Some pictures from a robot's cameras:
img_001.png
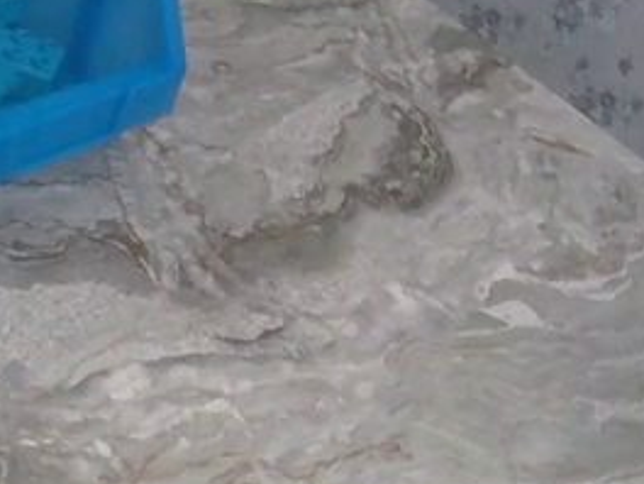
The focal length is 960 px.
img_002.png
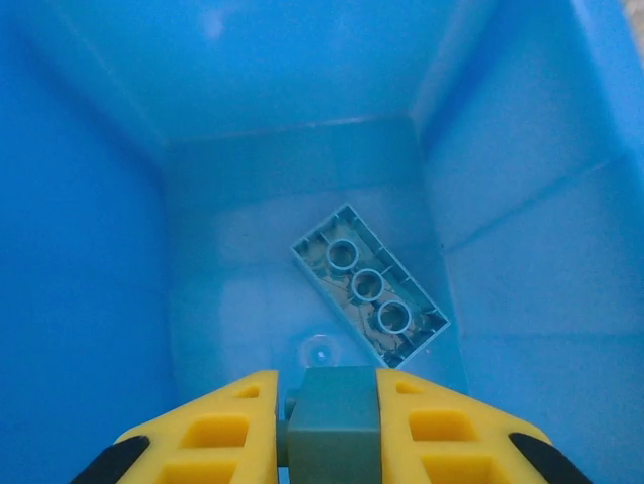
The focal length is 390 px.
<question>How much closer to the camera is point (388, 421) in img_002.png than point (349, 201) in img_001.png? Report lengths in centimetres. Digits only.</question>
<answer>50.1</answer>
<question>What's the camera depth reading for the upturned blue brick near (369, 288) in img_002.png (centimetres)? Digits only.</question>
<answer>16.0</answer>
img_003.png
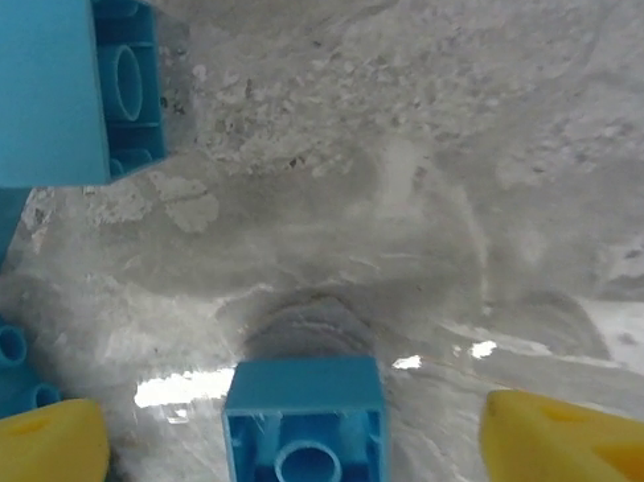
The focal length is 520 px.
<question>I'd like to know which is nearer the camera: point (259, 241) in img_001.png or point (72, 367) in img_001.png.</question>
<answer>point (72, 367) in img_001.png</answer>
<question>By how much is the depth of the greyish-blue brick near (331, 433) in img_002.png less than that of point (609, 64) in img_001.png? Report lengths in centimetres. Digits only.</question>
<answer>73.0</answer>
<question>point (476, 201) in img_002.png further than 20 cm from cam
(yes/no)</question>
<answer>No.</answer>
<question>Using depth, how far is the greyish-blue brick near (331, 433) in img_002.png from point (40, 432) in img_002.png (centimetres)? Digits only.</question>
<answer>6.8</answer>
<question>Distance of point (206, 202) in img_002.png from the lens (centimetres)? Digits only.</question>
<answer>18.4</answer>
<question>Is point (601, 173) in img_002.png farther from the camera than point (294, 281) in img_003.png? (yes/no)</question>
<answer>No.</answer>
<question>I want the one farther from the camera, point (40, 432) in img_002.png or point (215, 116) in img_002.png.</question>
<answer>point (215, 116) in img_002.png</answer>
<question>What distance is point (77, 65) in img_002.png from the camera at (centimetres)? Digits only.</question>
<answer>12.0</answer>
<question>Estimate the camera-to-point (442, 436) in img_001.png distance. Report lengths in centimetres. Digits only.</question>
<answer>47.1</answer>
